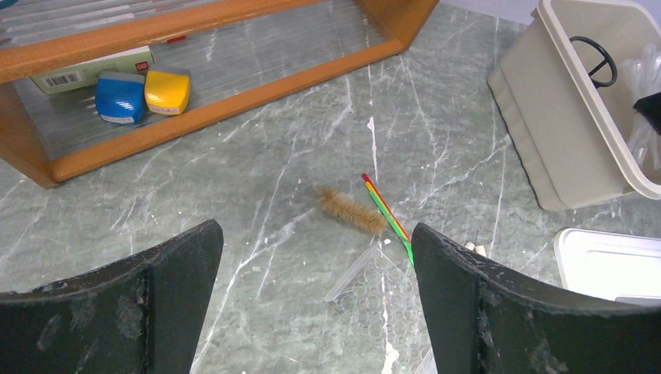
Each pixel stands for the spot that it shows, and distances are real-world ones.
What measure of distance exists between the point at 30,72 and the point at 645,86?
0.727 meters

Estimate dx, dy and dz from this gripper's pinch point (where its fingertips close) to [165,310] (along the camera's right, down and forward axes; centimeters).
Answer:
(-4.2, 1.8, -5.1)

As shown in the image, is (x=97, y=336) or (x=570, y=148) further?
(x=570, y=148)

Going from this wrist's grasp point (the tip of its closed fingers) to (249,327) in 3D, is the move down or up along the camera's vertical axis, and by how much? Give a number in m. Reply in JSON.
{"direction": "down", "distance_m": 0.121}

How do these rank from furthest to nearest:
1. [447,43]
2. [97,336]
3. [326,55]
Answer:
[447,43] > [326,55] > [97,336]

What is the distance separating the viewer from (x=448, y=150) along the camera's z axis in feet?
1.590

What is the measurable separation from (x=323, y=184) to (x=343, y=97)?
0.138 metres

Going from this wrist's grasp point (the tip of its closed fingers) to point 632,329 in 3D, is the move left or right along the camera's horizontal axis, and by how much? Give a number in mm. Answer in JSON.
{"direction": "right", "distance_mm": 47}

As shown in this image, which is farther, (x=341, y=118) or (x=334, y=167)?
(x=341, y=118)

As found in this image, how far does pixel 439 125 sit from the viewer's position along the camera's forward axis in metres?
0.497

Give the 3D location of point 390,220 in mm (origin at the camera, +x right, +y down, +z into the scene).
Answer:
(76, 38, 416)

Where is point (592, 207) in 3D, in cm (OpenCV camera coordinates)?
(41.1, 2.9, 51.9)

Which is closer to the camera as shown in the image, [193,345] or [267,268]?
[193,345]

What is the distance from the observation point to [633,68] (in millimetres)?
508

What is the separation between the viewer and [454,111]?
51.6 centimetres

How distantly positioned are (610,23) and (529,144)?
235mm

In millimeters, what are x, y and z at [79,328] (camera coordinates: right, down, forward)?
(-49, 27, 65)

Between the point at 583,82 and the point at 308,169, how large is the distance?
33.9 centimetres

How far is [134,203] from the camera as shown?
0.349 meters

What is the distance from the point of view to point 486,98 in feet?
1.790

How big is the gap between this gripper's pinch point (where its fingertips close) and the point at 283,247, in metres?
0.233

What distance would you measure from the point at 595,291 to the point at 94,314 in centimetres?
56.1

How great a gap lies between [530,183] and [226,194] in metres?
0.435

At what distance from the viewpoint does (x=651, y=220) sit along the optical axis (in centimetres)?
54.3

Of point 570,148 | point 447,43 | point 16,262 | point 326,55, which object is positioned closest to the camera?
point 16,262

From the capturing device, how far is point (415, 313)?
0.384 m

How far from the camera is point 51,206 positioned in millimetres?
328
